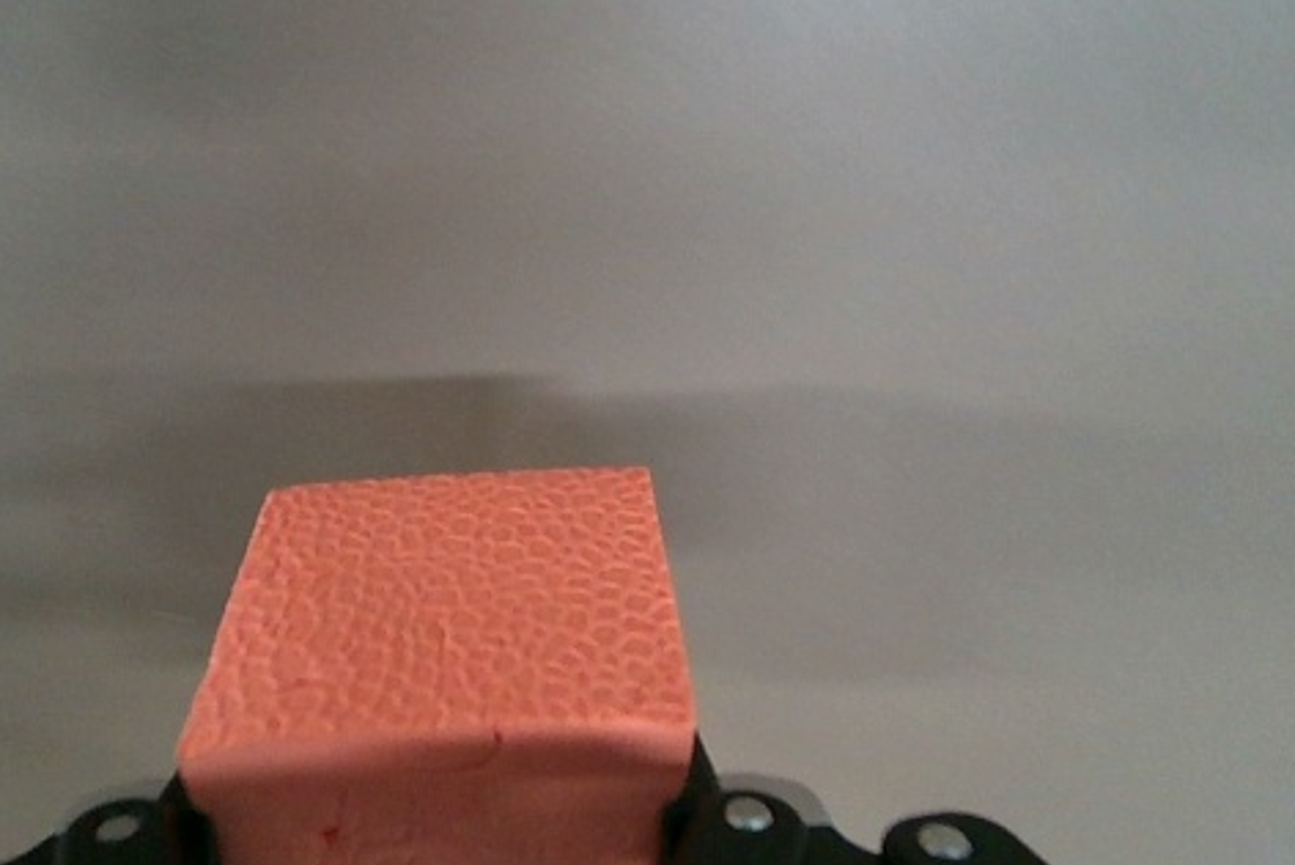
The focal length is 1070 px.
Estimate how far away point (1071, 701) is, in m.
0.239
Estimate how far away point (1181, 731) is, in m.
0.242
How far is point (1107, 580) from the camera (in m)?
0.227
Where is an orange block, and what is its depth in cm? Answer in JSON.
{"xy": [434, 751], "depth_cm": 11.1}
